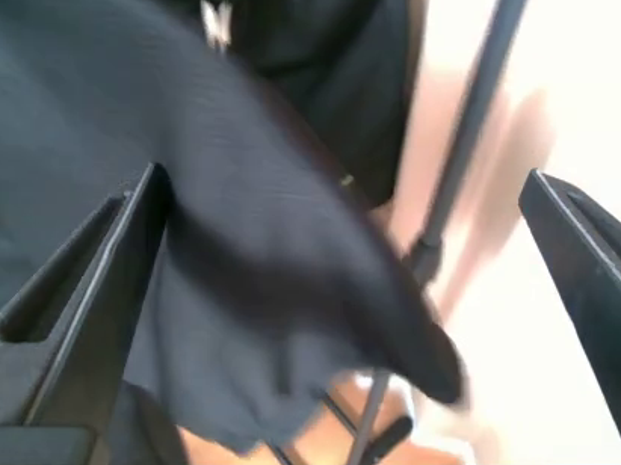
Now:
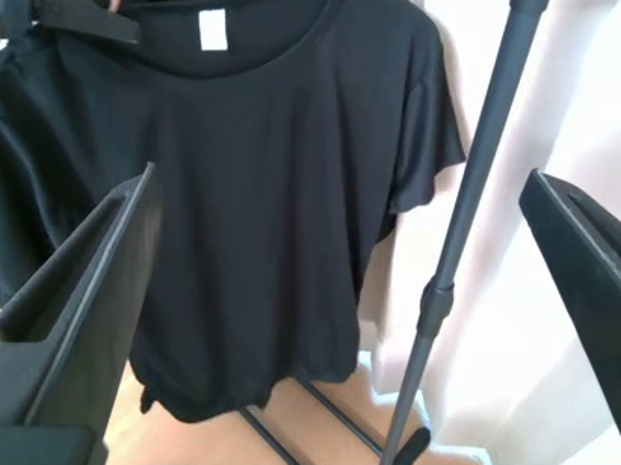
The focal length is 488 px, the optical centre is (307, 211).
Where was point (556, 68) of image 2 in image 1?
[590, 6]
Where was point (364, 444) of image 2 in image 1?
[343, 426]
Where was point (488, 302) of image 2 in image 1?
[486, 283]
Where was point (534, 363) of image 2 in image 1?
[530, 357]
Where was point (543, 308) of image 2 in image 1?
[545, 296]
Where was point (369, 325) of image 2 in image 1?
hidden
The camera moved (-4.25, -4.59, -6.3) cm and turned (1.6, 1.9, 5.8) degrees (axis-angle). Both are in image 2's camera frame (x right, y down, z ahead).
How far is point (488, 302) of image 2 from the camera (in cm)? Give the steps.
Match in image 1: (486, 283)
Lens distortion: small
Without the rotation = (486, 283) rotated by (-1.6, -1.9, -5.8) degrees = (476, 278)
Shift in y = 278 - 302 = -24 px
Pixels from centre = 278 - 211 = 67 px
Depth = (focal length * move down - pixels from centre * move ahead) / shift = (488 * (-4.59) - 67 * (-6.3)) / (-24) = (-2239.92 - (-422.1)) / (-24) = -1817.82 / (-24) = 75.7 cm
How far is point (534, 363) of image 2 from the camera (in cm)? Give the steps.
Match in image 1: (530, 357)
Lens distortion: small
Without the rotation = (530, 357) rotated by (-1.6, -1.9, -5.8) degrees = (527, 347)
Shift in y = 347 - 363 = -16 px
Pixels from centre = 347 - 211 = 136 px
Depth = (focal length * move down - pixels from centre * move ahead) / shift = (488 * (-4.59) - 136 * (-6.3)) / (-16) = (-2239.92 - (-856.8)) / (-16) = -1383.12 / (-16) = 86.4 cm
